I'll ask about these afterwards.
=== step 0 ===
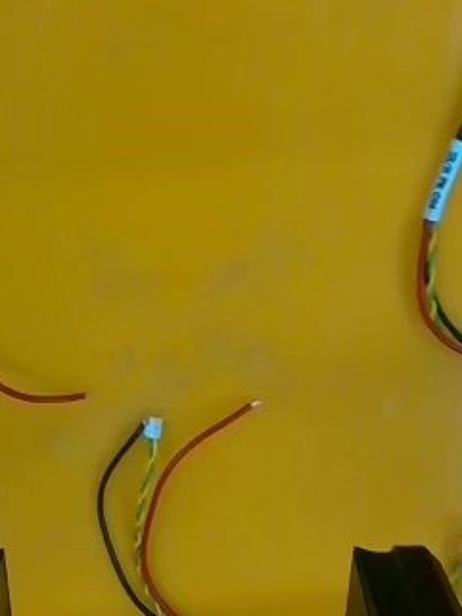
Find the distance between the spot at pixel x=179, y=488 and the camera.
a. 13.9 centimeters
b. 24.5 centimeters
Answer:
b
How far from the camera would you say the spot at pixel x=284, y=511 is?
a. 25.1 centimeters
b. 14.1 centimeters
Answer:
a
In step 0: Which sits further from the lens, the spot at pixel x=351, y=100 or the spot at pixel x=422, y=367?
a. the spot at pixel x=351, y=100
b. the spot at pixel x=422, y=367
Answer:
b
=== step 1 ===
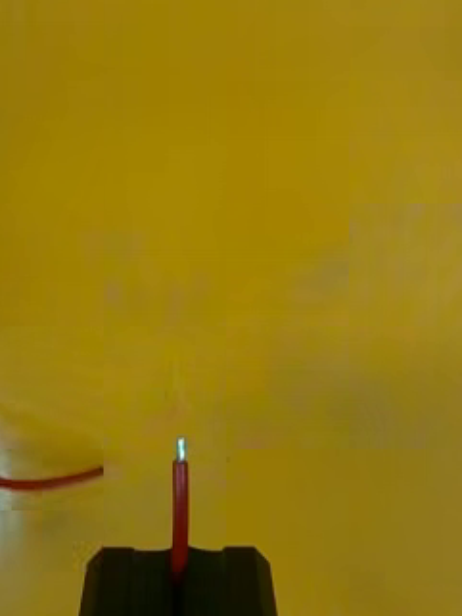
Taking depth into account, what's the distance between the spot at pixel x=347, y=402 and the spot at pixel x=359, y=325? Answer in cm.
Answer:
1.6 centimeters
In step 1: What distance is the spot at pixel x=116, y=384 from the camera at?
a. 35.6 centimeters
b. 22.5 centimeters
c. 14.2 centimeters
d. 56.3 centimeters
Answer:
c
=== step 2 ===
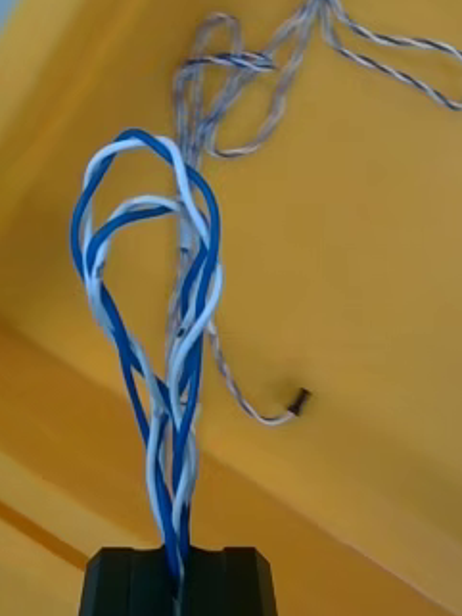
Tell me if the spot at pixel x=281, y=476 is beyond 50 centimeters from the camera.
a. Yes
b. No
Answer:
b
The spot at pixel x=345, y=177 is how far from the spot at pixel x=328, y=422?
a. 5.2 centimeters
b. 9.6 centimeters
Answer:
b
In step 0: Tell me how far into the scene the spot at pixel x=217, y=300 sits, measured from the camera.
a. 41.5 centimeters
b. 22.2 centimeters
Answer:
b
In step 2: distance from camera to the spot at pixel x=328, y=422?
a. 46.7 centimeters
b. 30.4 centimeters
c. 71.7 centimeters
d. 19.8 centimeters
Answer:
b
